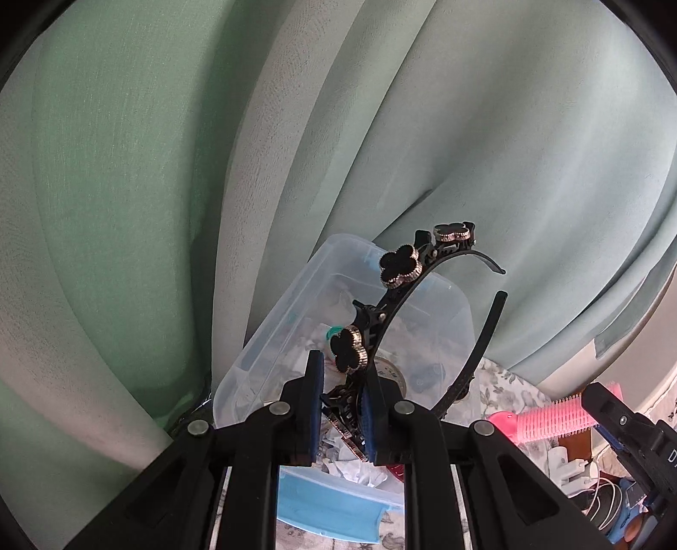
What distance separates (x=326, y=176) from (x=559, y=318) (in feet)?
1.40

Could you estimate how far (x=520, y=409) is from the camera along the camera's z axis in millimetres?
405

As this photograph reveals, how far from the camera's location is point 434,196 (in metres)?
0.33

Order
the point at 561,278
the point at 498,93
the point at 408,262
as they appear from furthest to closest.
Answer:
the point at 561,278 > the point at 498,93 > the point at 408,262

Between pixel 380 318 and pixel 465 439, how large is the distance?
61 millimetres

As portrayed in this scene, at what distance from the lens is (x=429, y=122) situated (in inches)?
9.98

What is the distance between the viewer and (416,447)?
2.24 inches

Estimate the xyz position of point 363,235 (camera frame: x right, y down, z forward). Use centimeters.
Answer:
(3.4, -5.4, 35.5)

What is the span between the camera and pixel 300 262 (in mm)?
309

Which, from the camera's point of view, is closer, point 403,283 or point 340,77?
point 403,283

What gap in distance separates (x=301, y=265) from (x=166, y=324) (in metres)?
0.18

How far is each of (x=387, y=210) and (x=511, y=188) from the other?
0.17 meters

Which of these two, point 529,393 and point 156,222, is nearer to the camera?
point 156,222

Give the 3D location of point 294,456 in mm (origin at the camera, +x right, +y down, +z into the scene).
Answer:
(-13, 52, 62)

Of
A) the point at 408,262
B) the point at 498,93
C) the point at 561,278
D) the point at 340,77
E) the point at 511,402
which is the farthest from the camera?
the point at 511,402

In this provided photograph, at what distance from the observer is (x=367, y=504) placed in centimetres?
22.6

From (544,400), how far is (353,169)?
0.66m

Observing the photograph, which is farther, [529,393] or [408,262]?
[529,393]

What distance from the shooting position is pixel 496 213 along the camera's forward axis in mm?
290

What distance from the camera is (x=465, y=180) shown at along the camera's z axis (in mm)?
293

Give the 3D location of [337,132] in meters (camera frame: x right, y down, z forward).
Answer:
(-0.001, -0.124, 0.205)

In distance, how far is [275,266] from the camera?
283 mm

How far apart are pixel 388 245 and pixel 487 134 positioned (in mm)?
218
